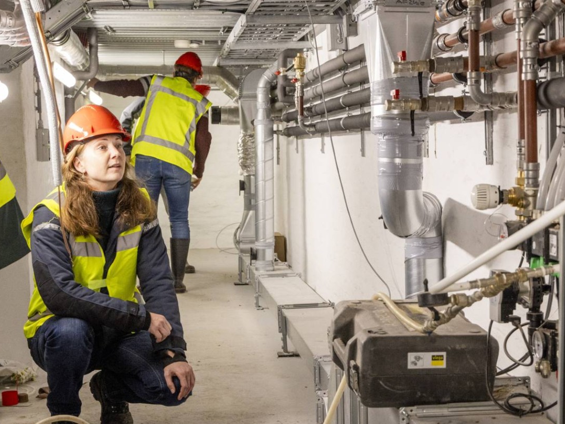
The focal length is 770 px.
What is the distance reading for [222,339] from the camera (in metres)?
3.87

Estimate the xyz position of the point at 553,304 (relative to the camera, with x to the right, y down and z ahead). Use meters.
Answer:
(0.63, 0.21, 1.77)

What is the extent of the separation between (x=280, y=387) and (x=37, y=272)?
127cm

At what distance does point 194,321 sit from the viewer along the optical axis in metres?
4.27

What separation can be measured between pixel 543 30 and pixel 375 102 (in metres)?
0.64

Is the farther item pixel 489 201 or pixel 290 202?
pixel 290 202

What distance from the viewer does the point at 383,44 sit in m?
2.20

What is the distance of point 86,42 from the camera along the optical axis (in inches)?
200

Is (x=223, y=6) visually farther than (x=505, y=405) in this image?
Yes

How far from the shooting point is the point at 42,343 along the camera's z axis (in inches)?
83.9

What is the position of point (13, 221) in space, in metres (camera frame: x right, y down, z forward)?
(-0.98, 0.04, 2.83)

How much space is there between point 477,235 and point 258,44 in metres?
2.93

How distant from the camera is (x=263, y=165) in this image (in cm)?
498

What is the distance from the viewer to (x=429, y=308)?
143 cm

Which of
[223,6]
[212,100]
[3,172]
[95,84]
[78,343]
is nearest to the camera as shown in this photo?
[78,343]

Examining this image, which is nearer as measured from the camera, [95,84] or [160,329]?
[160,329]

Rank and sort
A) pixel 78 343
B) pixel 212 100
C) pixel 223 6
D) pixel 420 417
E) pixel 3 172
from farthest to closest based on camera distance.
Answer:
pixel 212 100 → pixel 223 6 → pixel 3 172 → pixel 78 343 → pixel 420 417

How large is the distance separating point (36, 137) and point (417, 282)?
2001 millimetres

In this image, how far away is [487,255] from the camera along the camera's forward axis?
105 centimetres

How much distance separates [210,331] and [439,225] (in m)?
1.94

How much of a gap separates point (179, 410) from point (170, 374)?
660 millimetres

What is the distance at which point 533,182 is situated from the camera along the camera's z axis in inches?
60.2

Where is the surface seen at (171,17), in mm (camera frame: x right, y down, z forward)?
(-590, -1032, 4108)
